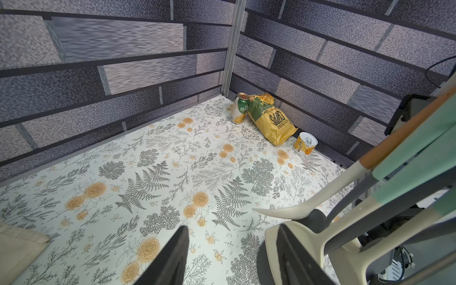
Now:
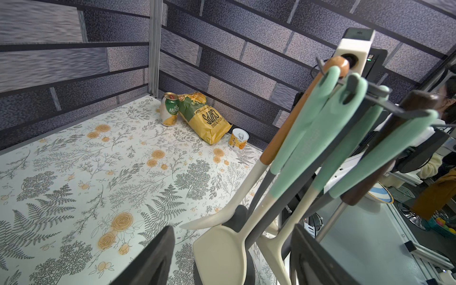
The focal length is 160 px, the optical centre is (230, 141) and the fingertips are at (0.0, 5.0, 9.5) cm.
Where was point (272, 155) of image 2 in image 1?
[379, 159]
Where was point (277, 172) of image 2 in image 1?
[382, 177]
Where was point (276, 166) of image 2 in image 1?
[381, 171]
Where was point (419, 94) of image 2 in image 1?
out of view
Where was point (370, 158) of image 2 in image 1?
out of view
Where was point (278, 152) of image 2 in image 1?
[387, 156]
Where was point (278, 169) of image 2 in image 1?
[385, 174]
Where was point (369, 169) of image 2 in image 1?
out of view
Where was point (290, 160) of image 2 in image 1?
[410, 164]
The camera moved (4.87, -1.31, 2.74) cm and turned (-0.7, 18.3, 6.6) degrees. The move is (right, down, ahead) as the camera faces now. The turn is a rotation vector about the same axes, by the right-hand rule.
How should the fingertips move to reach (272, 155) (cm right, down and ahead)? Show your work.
Match in image 1: (379, 159)
Lens distortion: small
With the camera's turn undone = (379, 159) rotated by (0.7, -18.3, -6.6) degrees = (304, 142)
Parallax in x = 304 - 272 = 32 px
Pixels from centre = 304 - 230 = 74 px
Depth = (focal length · move right - pixels from centre · move ahead) / parallax = (160 · 4.87 - 74 · 2.74) / 32 = (779.2 - 202.76) / 32 = 576.44 / 32 = 18.0 cm
Right of the camera = (x - centre x) · depth / focal length = (272 - 230) · 18.0 / 160 = 4.7 cm
Down from the camera = (y - centre y) · depth / focal length = (155 - 141) · 18.0 / 160 = 1.6 cm
From the fingertips = (right, down, depth) - fingertips = (4.7, 1.6, 18.0) - (0.0, 5.0, 9.5) = (4.7, -3.4, 8.5) cm
Between the fingers? no
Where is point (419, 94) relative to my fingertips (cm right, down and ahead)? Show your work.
Match in image 1: out of view, so can't triangulate
Depth ≈ 12.1 cm
Right of the camera ≈ 14.3 cm
Down from the camera ≈ -3.3 cm
From the fingertips = (right, down, depth) - fingertips = (14.3, -3.3, 12.1) - (0.0, 5.0, 9.5) = (14.3, -8.3, 2.6) cm
Between the fingers? no
